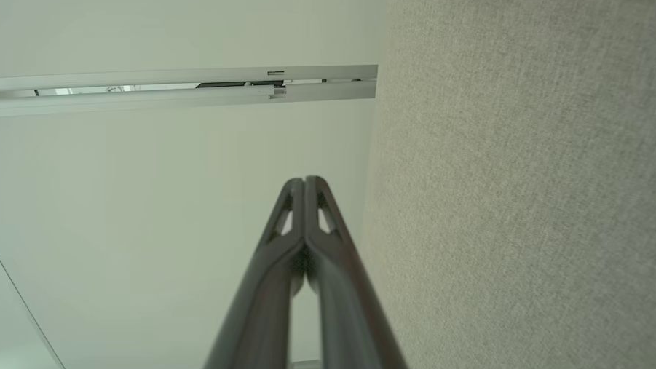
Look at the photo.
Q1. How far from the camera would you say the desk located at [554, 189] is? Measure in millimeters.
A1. Around 185 mm

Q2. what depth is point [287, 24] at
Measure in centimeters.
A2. Around 63.7 cm

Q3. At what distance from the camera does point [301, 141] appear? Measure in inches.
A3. Around 30.3 in

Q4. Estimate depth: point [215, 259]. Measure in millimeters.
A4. Around 891 mm

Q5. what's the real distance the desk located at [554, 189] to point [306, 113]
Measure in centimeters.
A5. Around 59.6 cm

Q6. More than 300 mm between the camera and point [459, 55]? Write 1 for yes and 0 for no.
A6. 0

